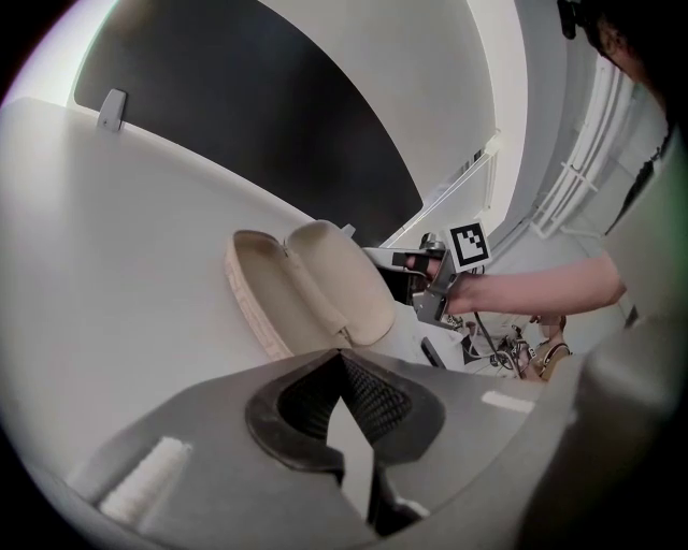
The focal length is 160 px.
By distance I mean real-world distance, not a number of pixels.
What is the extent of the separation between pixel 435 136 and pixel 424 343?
0.731 m

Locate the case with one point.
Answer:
(313, 285)

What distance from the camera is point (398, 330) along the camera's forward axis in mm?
352

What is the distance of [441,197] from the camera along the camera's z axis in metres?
0.811

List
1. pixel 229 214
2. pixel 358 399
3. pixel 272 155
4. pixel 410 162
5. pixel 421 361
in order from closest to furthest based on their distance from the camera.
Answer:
pixel 358 399 < pixel 229 214 < pixel 272 155 < pixel 421 361 < pixel 410 162

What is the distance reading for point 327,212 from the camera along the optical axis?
0.358 m

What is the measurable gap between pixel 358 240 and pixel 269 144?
32.8cm

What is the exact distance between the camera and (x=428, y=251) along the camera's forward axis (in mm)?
207

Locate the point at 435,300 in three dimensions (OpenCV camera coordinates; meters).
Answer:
(0.132, 0.038, 0.214)

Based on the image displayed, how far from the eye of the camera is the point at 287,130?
19.9 centimetres

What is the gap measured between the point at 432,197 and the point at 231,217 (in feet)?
3.248

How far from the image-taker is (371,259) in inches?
9.14

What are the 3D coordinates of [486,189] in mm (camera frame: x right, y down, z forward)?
(1116, -664, 944)

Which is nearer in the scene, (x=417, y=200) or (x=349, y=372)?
(x=349, y=372)

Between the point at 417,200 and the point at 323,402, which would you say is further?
the point at 417,200

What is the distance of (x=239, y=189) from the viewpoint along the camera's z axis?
0.762 ft

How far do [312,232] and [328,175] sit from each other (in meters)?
0.159

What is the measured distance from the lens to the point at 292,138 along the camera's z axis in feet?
0.695
